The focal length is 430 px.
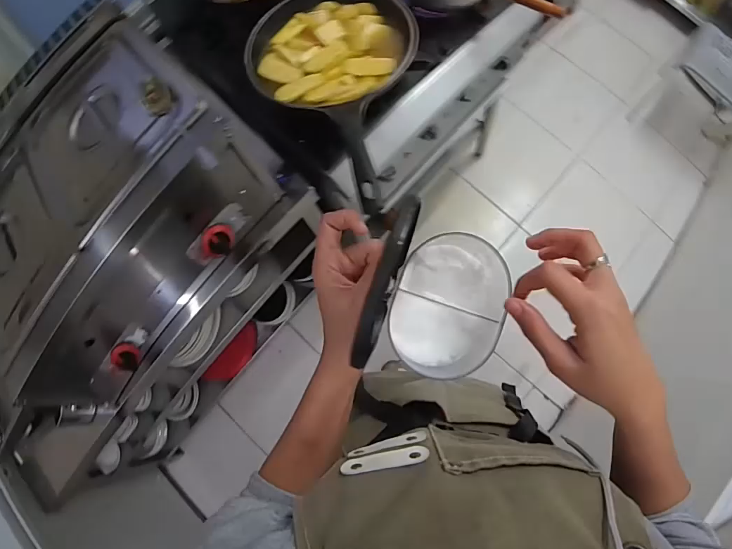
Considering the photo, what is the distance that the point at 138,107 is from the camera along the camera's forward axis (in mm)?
506

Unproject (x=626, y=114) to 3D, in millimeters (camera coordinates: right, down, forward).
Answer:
(1096, -673, 1494)

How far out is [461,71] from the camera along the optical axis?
0.769 metres

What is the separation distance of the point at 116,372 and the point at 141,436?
20.21 inches

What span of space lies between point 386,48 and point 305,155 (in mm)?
237

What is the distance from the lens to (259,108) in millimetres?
766

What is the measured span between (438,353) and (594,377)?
154 millimetres

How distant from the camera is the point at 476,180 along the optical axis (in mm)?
1509

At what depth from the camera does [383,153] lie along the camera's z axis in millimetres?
739

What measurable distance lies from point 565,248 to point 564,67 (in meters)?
1.709

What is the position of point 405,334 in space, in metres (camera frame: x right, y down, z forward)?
(0.034, 0.054, 0.382)

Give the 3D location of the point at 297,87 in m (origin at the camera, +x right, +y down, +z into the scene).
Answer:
(-0.120, -0.302, 0.653)

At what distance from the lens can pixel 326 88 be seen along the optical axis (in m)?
0.651

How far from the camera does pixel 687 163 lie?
1.433 metres

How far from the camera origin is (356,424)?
1.647 feet

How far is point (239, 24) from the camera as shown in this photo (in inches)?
31.66
